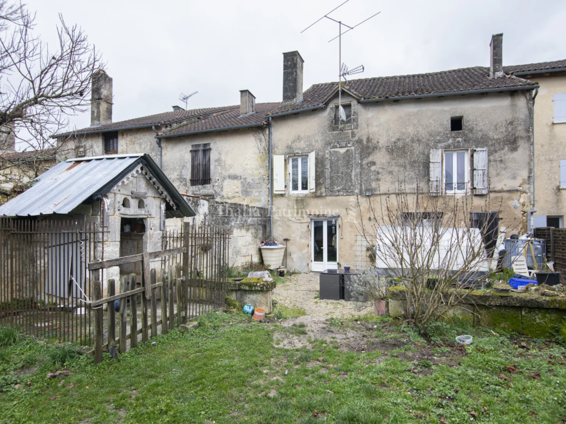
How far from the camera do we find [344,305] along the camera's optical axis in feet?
26.3

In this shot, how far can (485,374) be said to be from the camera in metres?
3.63

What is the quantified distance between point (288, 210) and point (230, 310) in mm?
7437

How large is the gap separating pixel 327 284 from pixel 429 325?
150 inches

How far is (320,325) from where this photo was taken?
6.25 m

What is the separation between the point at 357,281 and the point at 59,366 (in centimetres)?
638

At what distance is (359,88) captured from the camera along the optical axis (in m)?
14.3

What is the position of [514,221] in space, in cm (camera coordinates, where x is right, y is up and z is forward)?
(793, -31, 1149)

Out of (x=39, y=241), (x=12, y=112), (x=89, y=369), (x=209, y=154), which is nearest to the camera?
(x=89, y=369)

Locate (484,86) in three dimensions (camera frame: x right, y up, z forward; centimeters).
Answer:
(702, 440, 1171)

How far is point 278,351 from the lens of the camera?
15.7 feet

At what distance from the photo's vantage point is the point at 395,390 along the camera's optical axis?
344cm

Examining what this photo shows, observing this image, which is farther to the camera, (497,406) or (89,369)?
(89,369)

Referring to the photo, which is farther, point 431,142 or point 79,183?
point 431,142

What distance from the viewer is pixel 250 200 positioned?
1453 cm

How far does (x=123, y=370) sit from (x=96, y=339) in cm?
50

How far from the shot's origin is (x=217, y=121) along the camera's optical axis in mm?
15782

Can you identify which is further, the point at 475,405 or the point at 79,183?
the point at 79,183

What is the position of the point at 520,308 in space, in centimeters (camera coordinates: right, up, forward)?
(348, -141, 492)

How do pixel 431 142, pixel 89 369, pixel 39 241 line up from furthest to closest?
pixel 431 142 → pixel 39 241 → pixel 89 369

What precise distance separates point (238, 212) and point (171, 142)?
6547 millimetres

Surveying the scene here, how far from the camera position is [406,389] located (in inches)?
137

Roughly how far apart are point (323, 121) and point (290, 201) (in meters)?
3.50
